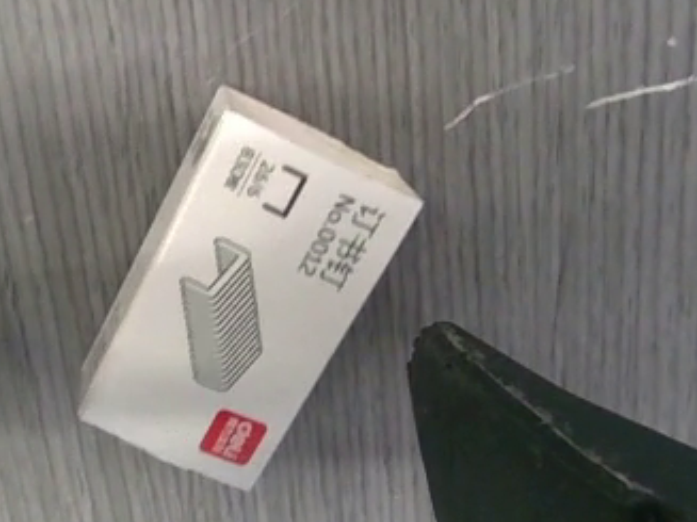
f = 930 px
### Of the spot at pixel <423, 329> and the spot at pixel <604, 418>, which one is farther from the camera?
The spot at pixel <423, 329>.

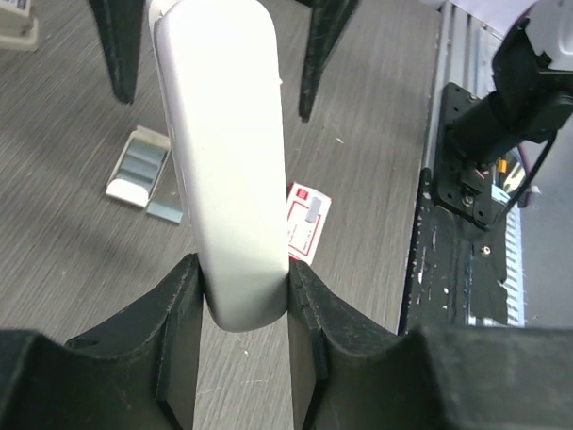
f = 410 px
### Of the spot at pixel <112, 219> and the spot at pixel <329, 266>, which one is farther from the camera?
The spot at pixel <329, 266>.

